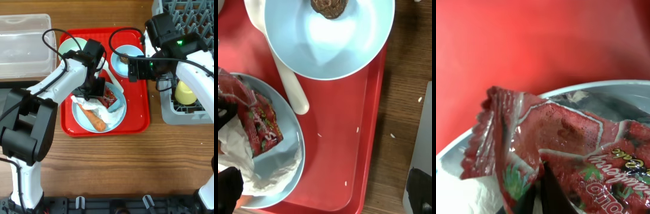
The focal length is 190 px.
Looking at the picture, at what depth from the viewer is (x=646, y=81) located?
0.277 ft

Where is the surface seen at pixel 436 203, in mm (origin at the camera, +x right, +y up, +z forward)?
(-51, -47, 92)

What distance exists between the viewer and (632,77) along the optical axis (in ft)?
0.287

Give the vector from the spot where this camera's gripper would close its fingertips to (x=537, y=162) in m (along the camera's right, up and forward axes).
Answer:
(0.000, 0.009, -0.006)

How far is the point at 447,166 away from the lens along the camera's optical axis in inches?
3.52

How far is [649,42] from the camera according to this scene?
8.2 cm

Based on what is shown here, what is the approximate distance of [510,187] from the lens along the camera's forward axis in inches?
3.05

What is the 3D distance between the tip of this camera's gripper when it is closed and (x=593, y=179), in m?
0.027

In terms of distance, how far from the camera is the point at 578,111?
0.089 meters

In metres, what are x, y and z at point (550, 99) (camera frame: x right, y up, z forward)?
(0.003, 0.003, 0.084)

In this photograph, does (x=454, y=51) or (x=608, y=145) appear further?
(x=608, y=145)

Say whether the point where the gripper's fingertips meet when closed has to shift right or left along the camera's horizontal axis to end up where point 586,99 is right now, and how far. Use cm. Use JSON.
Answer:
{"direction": "right", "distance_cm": 2.2}

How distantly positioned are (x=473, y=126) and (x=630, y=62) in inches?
2.94

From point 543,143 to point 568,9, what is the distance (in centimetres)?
5.7

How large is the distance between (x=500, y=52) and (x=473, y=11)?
17 mm

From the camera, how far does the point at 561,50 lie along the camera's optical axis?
0.257 feet

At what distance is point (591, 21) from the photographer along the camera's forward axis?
0.248 feet

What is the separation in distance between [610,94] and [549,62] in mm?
32

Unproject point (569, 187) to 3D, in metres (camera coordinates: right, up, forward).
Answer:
(0.012, -0.037, 0.088)

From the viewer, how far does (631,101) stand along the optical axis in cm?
9.2

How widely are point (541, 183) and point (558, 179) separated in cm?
1.2

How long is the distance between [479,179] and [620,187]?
0.064m
